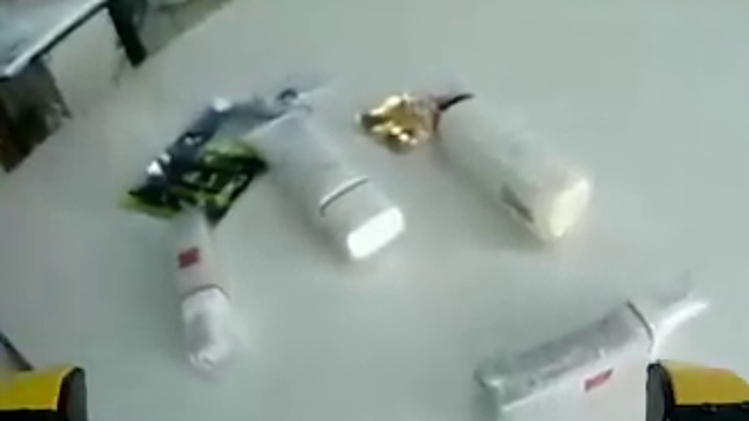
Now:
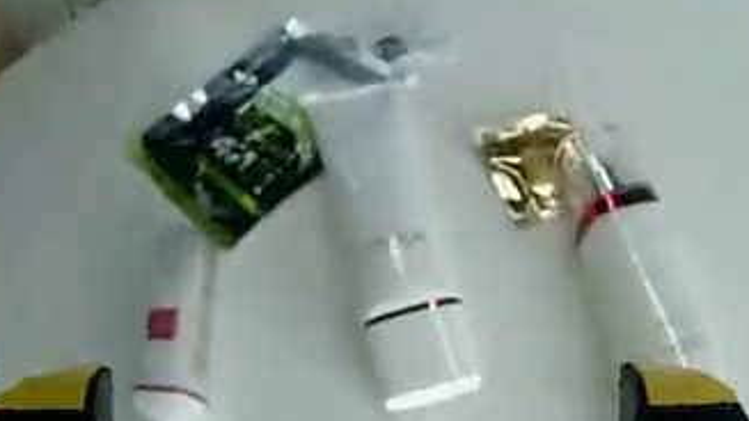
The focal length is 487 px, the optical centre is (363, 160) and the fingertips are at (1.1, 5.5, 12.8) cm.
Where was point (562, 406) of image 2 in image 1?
[468, 229]
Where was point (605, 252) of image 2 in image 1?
[459, 143]
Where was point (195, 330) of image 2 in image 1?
[212, 256]
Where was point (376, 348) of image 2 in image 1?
[330, 222]
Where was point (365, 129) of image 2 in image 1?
[283, 137]
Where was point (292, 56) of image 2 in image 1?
[222, 119]
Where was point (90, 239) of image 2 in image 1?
[106, 260]
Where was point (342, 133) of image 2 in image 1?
[270, 144]
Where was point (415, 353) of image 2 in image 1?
[355, 209]
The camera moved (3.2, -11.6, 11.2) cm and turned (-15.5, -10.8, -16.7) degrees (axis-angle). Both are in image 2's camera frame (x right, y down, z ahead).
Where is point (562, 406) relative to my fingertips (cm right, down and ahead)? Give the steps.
Same point in image 1: (468, 229)
Lens distortion: too large to triangulate
Depth by eye ≈ 17.4 cm
Right of the camera ≈ 8.4 cm
Down from the camera ≈ 10.4 cm
From the fingertips = (right, down, depth) - fingertips = (8.4, 10.4, 17.4) - (1.1, 5.5, 12.8) = (7.3, 4.9, 4.6) cm
If I closed now, would that point be between the fingertips? no
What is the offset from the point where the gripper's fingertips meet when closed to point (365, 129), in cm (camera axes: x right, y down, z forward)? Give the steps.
Same point in image 1: (283, 137)
Lens distortion: small
Without the rotation = (283, 137) rotated by (15.5, 10.8, 16.7) degrees = (403, -7)
Disparity in y = -7 - 129 = -136 px
Pixels from centre = -7 - 160 = -167 px
Depth = (focal length × move down - pixels from centre × move ahead) / disparity = (487 × (-11.6) - (-167) × 11.2) / (-136) = (-5649.2 - (-1870.4)) / (-136) = -3778.8 / (-136) = 27.8 cm
Right of the camera = (x - centre x) × depth / focal length = (365 - 363) × 27.8 / 487 = 0.1 cm
Down from the camera = (y - centre y) × depth / focal length = (129 - 160) × 27.8 / 487 = -1.8 cm
From the fingertips = (right, down, depth) - fingertips = (0.1, -1.8, 27.8) - (1.1, 5.5, 12.8) = (-1.0, -7.3, 15.0) cm
If I closed now, would that point be between the fingertips? no
